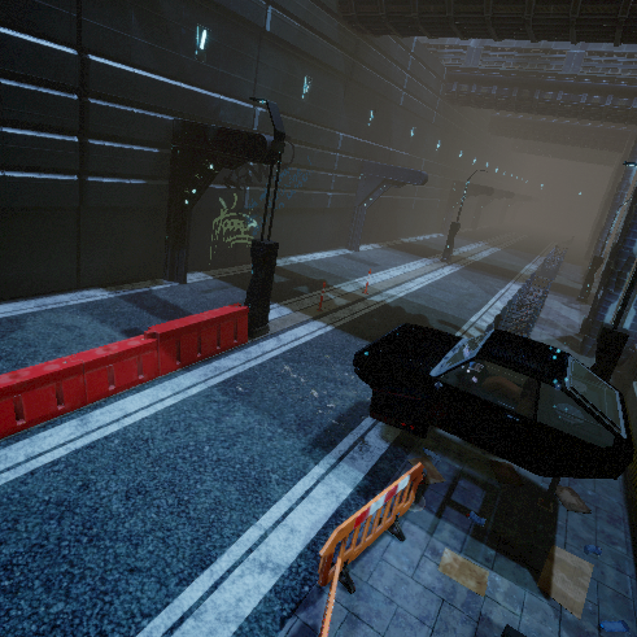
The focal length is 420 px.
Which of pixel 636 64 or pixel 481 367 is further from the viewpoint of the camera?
pixel 636 64

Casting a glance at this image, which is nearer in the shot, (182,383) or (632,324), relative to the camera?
(182,383)

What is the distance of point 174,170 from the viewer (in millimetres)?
12241

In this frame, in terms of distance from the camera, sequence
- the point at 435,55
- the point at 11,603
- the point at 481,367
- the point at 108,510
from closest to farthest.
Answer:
the point at 11,603, the point at 108,510, the point at 481,367, the point at 435,55

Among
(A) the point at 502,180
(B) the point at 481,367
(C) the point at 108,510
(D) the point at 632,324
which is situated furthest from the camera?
(A) the point at 502,180

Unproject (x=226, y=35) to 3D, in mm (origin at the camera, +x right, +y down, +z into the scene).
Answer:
(-2866, -8865, 12524)

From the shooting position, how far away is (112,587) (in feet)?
15.4

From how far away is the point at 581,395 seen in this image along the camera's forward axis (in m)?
6.45

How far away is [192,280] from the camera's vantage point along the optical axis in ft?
46.0

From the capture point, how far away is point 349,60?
17711mm

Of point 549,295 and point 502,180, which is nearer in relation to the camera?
point 549,295

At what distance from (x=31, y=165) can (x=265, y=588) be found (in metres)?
9.93

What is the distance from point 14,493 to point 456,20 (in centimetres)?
1780

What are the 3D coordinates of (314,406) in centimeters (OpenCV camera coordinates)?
(-6, 173, 840)

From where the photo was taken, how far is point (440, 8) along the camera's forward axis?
13863 mm

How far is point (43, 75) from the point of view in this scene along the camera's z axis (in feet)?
29.6

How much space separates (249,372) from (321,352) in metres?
2.20

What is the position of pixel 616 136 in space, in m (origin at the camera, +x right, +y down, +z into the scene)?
(26.60, -16.20, 34.87)

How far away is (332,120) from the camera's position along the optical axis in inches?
731

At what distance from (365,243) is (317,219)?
664 cm

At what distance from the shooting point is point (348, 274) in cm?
1835

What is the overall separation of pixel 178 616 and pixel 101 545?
1.29 metres

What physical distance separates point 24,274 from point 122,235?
2.68 meters
